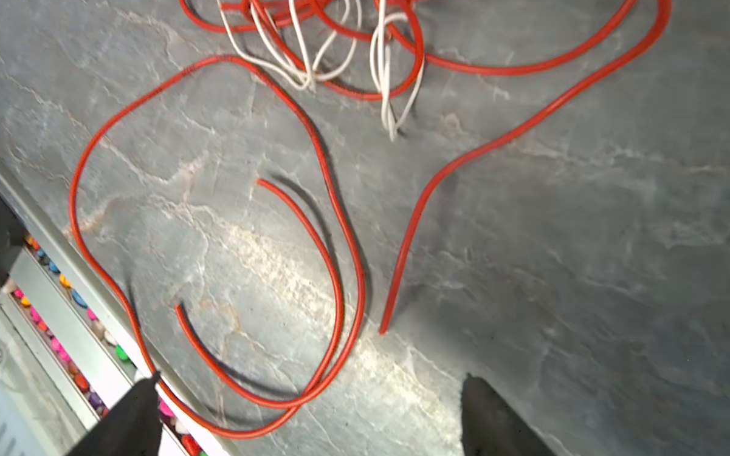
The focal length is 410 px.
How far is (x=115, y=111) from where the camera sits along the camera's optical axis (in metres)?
0.217

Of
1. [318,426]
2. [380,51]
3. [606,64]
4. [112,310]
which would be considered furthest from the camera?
[112,310]

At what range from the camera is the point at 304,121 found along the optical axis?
0.188 m

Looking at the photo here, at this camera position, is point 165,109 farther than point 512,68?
Yes

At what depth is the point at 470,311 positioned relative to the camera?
0.178 m

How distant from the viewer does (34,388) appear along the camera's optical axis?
0.232 meters

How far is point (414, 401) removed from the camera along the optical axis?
184 millimetres

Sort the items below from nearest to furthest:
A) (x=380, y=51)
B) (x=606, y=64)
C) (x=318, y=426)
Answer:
(x=380, y=51)
(x=606, y=64)
(x=318, y=426)

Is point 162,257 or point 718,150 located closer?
point 718,150

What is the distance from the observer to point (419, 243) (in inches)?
7.12

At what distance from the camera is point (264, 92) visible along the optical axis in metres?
0.195

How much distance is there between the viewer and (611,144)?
0.164 metres

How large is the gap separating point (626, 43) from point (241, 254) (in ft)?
0.595

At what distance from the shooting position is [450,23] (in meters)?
0.174

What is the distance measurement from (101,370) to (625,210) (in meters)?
0.264

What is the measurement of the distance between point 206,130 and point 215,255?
6.2cm

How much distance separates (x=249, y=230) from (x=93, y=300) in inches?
4.36

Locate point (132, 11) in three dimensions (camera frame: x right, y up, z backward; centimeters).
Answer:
(-13.8, 12.0, -21.2)

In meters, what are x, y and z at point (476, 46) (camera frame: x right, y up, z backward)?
(0.046, 0.072, -0.172)

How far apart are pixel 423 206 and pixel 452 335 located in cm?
5.0

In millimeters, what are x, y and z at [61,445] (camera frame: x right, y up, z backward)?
(-174, -115, -229)

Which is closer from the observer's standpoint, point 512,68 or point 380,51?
point 380,51

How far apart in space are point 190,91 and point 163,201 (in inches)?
2.30
